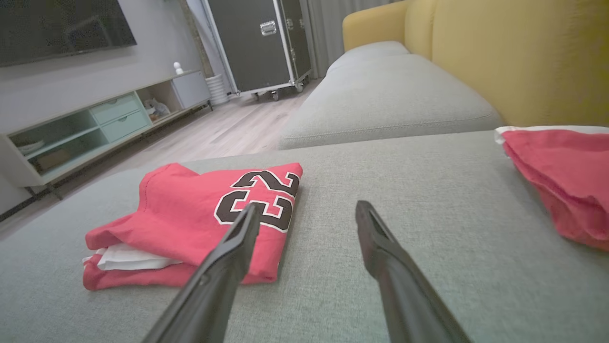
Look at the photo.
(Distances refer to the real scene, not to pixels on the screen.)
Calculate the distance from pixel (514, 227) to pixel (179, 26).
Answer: 385.1cm
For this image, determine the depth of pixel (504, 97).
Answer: 52.6cm
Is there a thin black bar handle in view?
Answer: no
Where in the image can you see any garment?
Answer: (200, 215)
